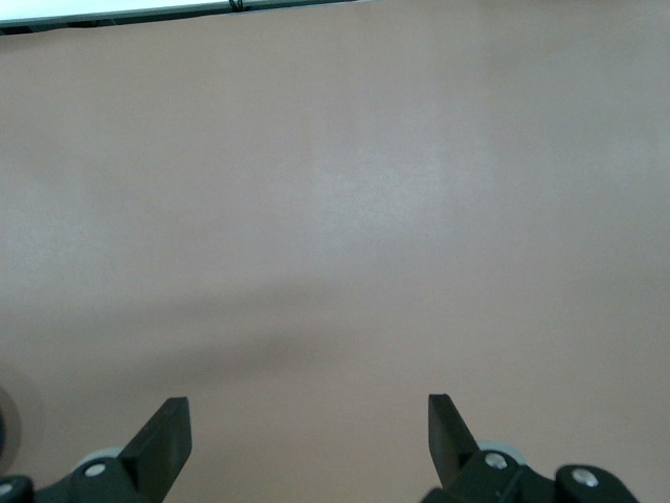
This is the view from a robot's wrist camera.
please estimate depth for the point at 377,377 Answer: approx. 0.632 meters
Camera-to-point at 581,350 range? Answer: approx. 0.642 meters
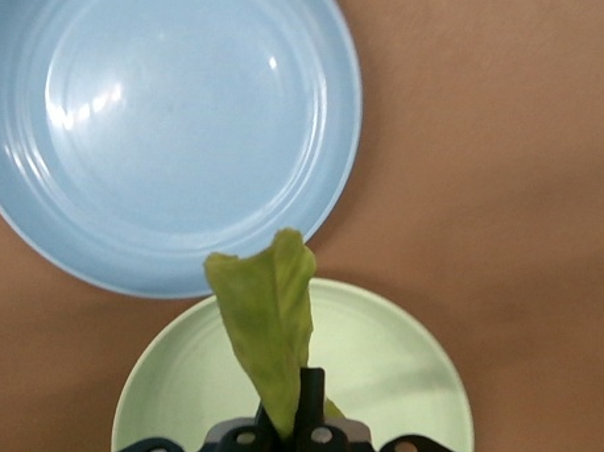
please estimate depth for the point at 77,110 Answer: approx. 0.271 meters
Camera-to-point at 575,413 range? Answer: approx. 0.301 meters
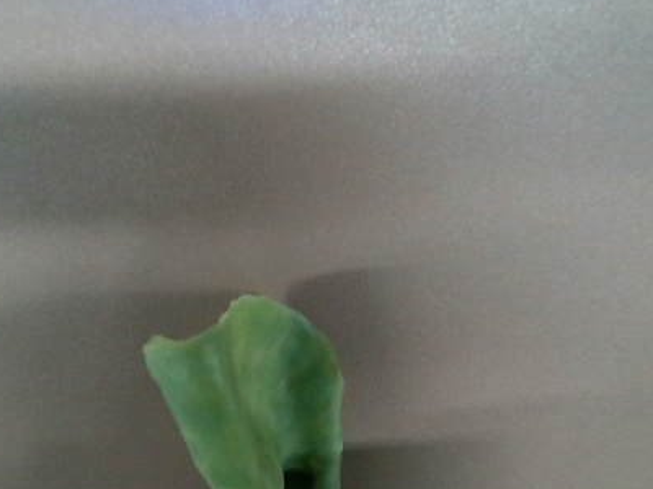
please estimate depth for the point at 484,287 Answer: approx. 0.141 meters
Camera-to-point at 482,183 range? Answer: approx. 0.134 meters
